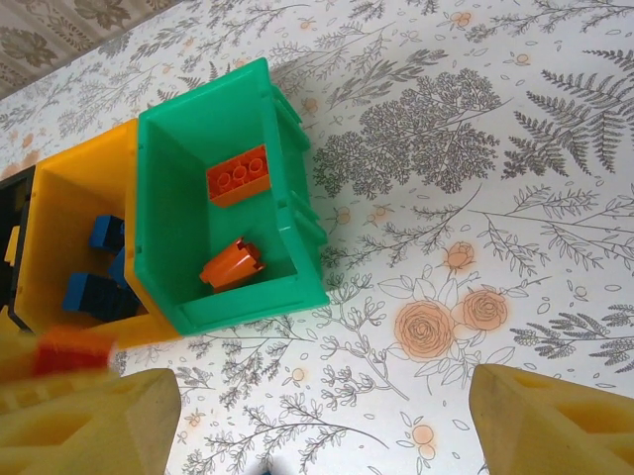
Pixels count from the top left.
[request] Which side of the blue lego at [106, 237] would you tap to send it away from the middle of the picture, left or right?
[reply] Right
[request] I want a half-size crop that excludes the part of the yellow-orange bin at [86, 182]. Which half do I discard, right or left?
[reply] Left
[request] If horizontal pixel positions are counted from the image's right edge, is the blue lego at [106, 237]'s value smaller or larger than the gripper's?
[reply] Larger
